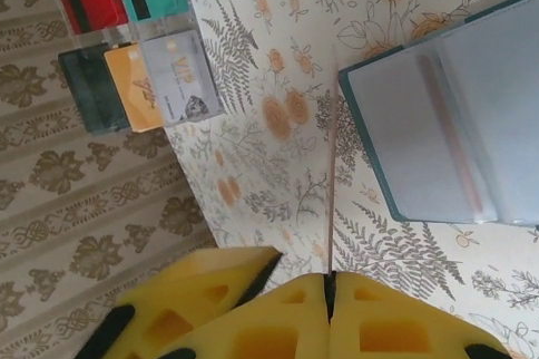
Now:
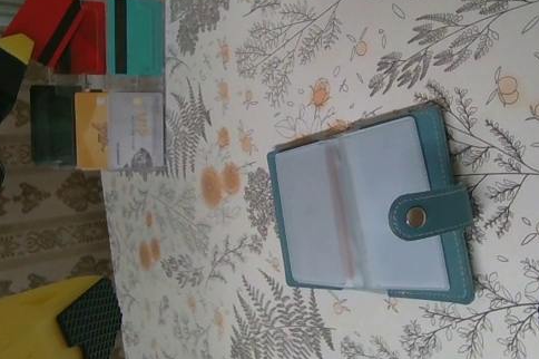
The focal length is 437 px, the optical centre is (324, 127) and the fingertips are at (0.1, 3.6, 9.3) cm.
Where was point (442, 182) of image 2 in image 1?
out of view
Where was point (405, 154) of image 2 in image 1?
out of view
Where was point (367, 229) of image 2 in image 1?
[497, 155]
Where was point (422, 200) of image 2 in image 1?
out of view
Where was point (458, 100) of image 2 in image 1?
out of view
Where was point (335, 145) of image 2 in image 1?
[433, 50]
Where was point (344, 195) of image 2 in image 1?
[455, 114]
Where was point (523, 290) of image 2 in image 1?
out of view
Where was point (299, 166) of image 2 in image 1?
[383, 84]
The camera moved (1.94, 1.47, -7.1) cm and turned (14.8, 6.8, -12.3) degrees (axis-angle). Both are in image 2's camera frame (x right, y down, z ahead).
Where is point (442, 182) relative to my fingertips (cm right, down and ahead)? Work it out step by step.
In image 1: out of view, so can't triangulate
Estimated depth ≈ 23.0 cm
Right of the camera = (x - centre x) × depth / focal length = (442 - 324) × 23.0 / 437 = 6.2 cm
Down from the camera = (y - centre y) × depth / focal length = (182 - 127) × 23.0 / 437 = 2.9 cm
Offset = (right, down, depth) - fingertips = (6.2, 2.9, 23.0) - (0.1, 3.6, 9.3) = (6.1, -0.7, 13.7) cm
Between the fingers? no
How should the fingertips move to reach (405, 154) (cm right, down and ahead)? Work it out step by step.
In image 1: out of view, so can't triangulate
Estimated depth ≈ 24.5 cm
Right of the camera = (x - centre x) × depth / focal length = (405 - 324) × 24.5 / 437 = 4.5 cm
Down from the camera = (y - centre y) × depth / focal length = (154 - 127) × 24.5 / 437 = 1.5 cm
Offset = (right, down, depth) - fingertips = (4.5, 1.5, 24.5) - (0.1, 3.6, 9.3) = (4.4, -2.1, 15.2) cm
Between the fingers? no
